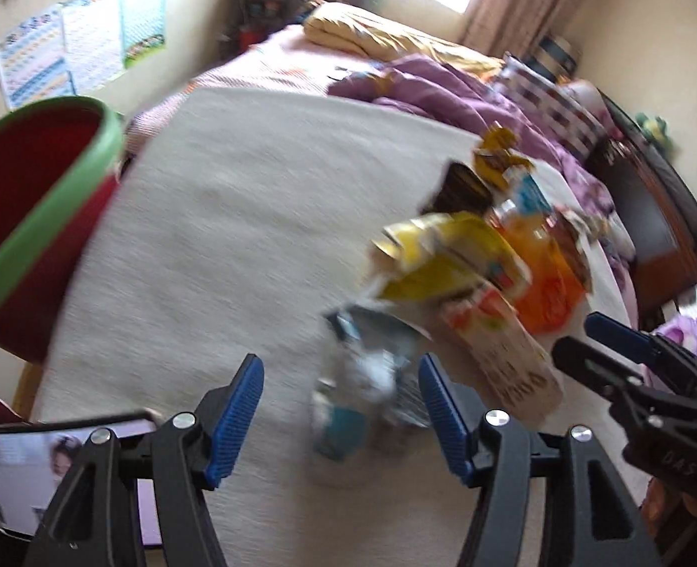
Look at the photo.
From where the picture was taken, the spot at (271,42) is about 49 inches away.
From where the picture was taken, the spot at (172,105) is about 29 inches away.
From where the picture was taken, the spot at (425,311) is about 8 inches away.
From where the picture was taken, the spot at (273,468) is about 5 inches away.
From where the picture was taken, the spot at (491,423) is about 3 inches away.
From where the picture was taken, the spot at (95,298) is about 6 inches away.
